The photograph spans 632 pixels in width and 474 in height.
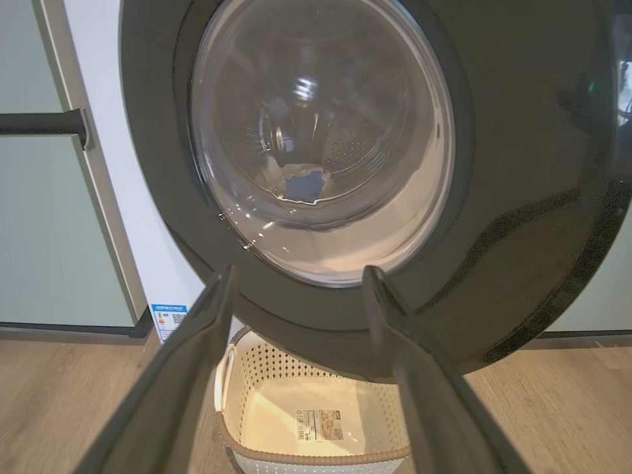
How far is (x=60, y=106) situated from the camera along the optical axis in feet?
1.289

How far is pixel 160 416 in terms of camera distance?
0.059 m

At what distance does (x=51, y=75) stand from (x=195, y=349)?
482 millimetres

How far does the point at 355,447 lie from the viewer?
52.9 cm

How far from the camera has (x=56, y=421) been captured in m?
0.558

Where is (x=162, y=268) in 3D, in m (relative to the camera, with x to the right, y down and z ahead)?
(-0.263, 0.054, 0.542)

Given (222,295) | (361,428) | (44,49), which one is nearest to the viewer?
(222,295)

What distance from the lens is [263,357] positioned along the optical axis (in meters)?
0.590

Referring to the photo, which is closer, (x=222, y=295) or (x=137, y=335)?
(x=222, y=295)

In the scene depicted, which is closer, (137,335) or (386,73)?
(386,73)

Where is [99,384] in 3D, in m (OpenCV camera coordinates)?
(-0.436, 0.297, 0.625)

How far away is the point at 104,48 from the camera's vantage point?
0.357m

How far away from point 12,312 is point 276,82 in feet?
2.261

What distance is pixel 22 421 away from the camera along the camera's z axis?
55.5 cm

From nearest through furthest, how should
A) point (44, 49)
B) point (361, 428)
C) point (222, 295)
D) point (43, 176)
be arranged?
point (222, 295), point (44, 49), point (43, 176), point (361, 428)

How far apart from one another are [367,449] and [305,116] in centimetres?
52.6

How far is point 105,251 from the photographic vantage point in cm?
52.5

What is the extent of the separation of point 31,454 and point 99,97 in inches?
23.64

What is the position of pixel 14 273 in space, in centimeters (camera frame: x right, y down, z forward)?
(-55.1, 6.8, 54.9)

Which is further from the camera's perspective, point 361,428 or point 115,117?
point 361,428

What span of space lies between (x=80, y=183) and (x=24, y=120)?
0.105 m

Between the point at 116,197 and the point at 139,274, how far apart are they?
0.484 feet

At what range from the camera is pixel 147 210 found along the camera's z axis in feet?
1.578
